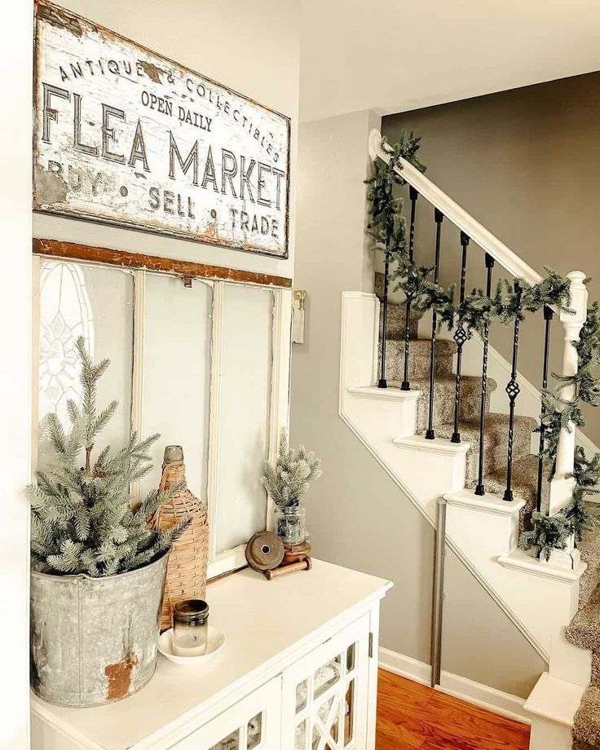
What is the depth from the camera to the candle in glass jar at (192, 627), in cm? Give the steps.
Edges: (191, 599), (188, 657)
Actual size parallel to the image plane ≈ 11.9 cm
Size in the image = √((191 − 188)² + (657 − 599)²) = 58 px
Focal length ≈ 610 px
Distance from the camera = focal length × actual size / size in the image = 610 × 11.9 / 58 = 125.2 cm
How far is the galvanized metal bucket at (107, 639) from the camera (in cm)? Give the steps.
Edges: (86, 576), (86, 707)
Actual size parallel to the image plane ≈ 22.9 cm
Size in the image = 707 − 576 = 131 px
Distance from the camera = focal length × actual size / size in the image = 610 × 22.9 / 131 = 106.6 cm
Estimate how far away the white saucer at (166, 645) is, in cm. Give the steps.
Edges: (158, 648), (224, 643)
Actual size parallel to the image plane ≈ 14.0 cm
Size in the image = √((224 − 158)² + (648 − 643)²) = 66 px
Distance from the camera = focal length × actual size / size in the image = 610 × 14.0 / 66 = 129.4 cm
